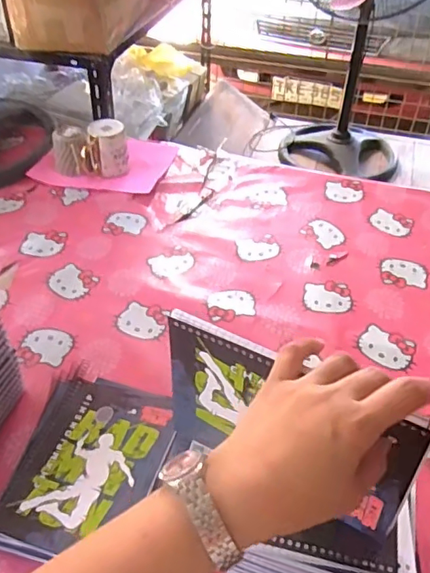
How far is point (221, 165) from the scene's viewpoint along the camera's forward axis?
113.1 cm

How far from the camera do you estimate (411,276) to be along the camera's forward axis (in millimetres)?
889

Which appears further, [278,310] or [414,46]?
[414,46]

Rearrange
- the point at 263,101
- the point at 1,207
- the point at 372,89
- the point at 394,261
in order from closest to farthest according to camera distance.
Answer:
the point at 394,261
the point at 1,207
the point at 372,89
the point at 263,101

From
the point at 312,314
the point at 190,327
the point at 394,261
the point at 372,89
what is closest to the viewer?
the point at 190,327

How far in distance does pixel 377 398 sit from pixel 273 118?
1.86 metres

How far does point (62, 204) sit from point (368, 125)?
137.0 cm

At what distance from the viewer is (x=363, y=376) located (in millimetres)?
319

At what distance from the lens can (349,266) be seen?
906mm

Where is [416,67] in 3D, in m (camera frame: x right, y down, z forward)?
(0.717, -0.779, 1.854)

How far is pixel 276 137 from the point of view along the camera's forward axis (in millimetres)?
1868

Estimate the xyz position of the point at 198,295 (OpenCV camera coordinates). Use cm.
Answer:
(-2.6, 1.5, 84.8)

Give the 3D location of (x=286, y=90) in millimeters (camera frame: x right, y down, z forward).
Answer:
(377, -1032, 2734)

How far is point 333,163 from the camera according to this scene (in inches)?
69.05

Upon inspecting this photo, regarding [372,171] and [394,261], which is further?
[372,171]

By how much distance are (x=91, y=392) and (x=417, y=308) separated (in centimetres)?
52.4

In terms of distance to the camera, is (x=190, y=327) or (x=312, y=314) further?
(x=312, y=314)

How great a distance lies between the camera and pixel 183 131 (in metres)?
1.80

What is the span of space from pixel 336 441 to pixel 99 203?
838 millimetres

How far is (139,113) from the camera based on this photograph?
1418 millimetres

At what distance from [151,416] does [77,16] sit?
0.91 meters

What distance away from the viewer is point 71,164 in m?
1.09

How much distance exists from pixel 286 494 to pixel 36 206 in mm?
884
